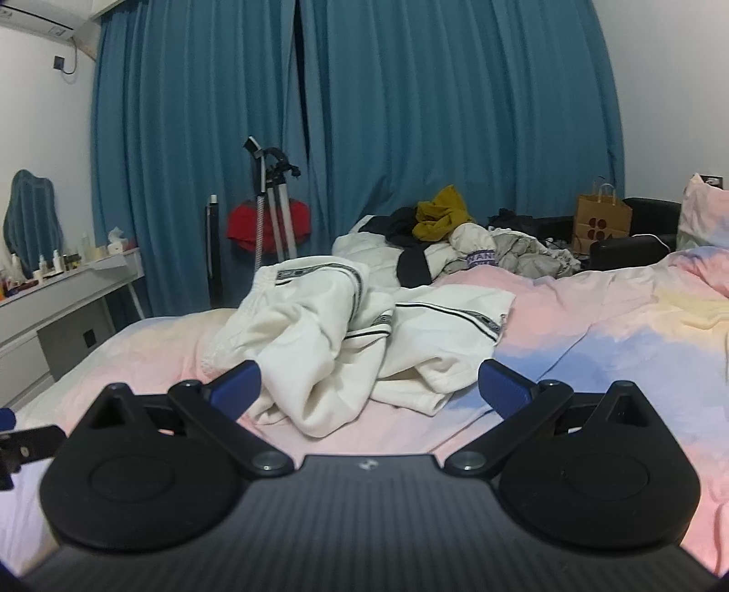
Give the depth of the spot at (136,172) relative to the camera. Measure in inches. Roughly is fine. 60 inches or so.
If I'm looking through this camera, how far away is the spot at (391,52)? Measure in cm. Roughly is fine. It's roughly 141 centimetres from the lens.
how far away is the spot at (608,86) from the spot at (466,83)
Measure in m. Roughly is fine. It's about 0.93 metres.
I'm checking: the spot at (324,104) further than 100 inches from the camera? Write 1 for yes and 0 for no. 0
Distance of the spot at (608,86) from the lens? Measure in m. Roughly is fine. 1.37 metres, roughly.
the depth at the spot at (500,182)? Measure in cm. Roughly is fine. 161 centimetres, roughly.
